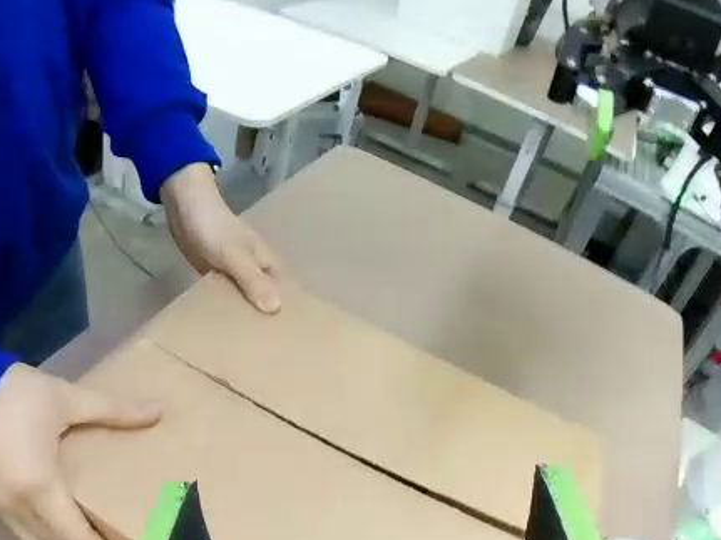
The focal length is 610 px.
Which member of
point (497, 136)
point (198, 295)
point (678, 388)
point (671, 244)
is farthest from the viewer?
point (497, 136)

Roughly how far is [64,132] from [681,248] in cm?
163.2

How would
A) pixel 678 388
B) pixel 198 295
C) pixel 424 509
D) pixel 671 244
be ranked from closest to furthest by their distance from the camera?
pixel 424 509
pixel 198 295
pixel 678 388
pixel 671 244

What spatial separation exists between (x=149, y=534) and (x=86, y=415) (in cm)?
25.5

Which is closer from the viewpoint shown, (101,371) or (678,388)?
(101,371)

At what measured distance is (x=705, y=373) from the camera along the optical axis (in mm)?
2174

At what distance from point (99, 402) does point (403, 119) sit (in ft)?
9.406

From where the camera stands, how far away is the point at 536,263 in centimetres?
82.0

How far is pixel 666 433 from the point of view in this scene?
0.623m

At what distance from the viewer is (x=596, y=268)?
2.812 feet

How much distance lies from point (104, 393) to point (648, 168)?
5.940 feet

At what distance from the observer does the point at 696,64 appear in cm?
33.3

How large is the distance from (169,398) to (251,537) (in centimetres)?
11.0

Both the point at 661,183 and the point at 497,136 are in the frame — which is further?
the point at 497,136

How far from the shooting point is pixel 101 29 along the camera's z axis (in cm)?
49.3

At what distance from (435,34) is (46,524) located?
2.048 metres

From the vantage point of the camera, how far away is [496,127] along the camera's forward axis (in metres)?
3.156

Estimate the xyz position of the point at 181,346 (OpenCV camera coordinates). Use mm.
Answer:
(-125, 53, 410)

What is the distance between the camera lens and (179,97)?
1.668 feet

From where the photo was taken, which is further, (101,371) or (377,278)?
(377,278)

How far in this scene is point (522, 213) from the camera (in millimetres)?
2575

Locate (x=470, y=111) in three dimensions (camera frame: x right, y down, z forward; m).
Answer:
(0.598, -0.855, 3.166)

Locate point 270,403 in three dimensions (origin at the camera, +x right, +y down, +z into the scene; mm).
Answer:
(-60, 89, 395)
